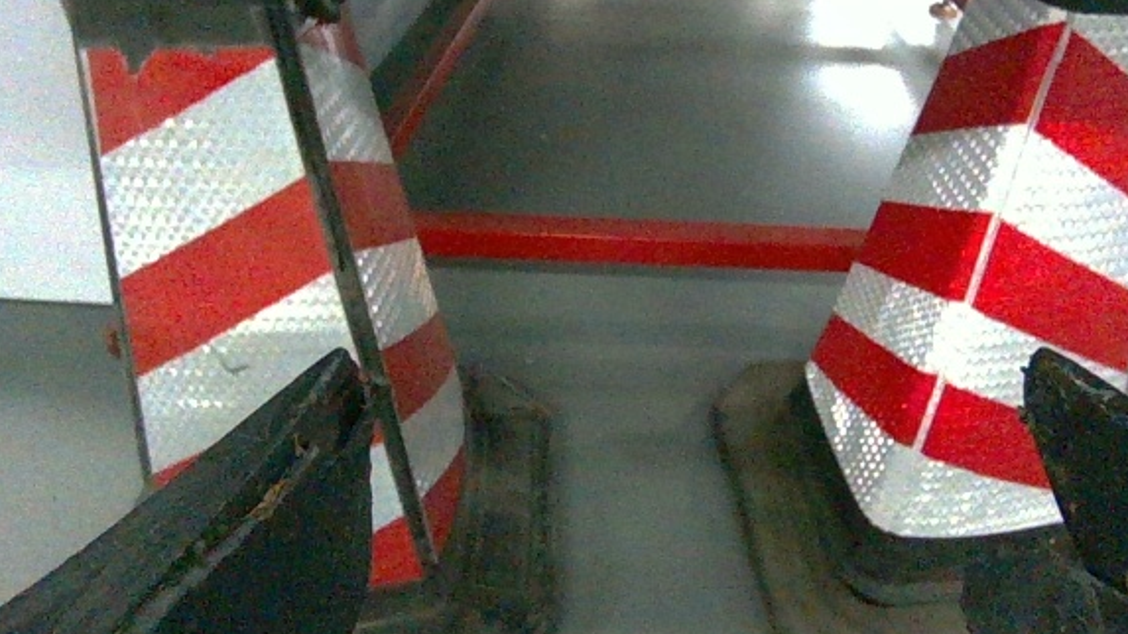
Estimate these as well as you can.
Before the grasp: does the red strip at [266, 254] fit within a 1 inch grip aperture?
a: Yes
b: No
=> b
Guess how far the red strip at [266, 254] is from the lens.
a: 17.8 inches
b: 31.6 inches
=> a
